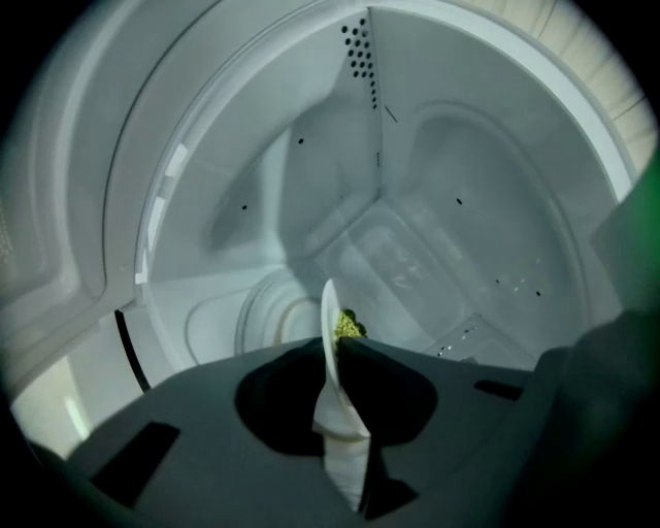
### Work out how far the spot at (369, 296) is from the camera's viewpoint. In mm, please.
~284 mm.

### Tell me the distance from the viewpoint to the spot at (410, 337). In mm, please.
~271 mm.

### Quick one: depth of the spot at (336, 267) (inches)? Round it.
~11 in.

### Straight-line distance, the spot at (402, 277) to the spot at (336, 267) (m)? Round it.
~0.12 m.

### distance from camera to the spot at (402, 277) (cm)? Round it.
~27 cm.

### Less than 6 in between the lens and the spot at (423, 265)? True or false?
False.

